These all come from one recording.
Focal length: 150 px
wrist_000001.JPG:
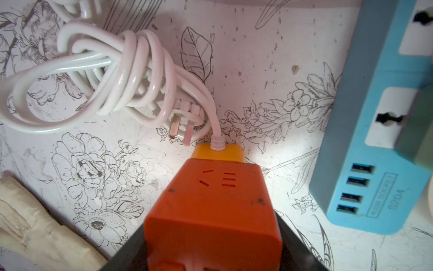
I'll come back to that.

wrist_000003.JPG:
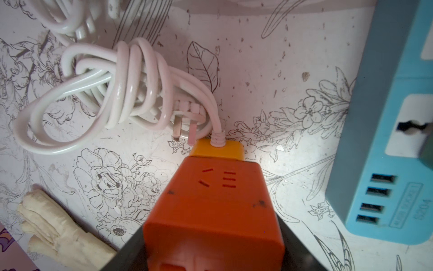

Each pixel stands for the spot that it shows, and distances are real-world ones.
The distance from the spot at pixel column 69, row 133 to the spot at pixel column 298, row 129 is 26.9 centimeters.
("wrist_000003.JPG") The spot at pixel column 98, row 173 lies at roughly 20.9 centimeters from the camera.
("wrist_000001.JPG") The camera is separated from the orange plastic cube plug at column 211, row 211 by 7.0 centimeters.
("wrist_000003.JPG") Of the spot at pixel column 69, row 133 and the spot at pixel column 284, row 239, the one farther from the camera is the spot at pixel column 69, row 133.
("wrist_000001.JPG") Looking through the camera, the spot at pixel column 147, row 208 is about 19.4 centimeters away.
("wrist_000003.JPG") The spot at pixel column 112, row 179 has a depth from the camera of 20.5 centimeters.
